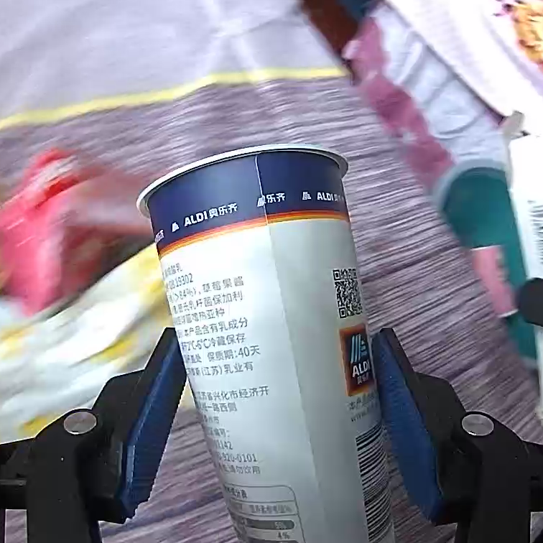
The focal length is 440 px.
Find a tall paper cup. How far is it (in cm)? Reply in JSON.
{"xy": [274, 339], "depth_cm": 8.9}
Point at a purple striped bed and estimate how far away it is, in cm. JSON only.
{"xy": [73, 66], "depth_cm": 28.3}
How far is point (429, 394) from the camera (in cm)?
8.4
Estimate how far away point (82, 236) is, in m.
0.15
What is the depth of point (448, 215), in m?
0.48
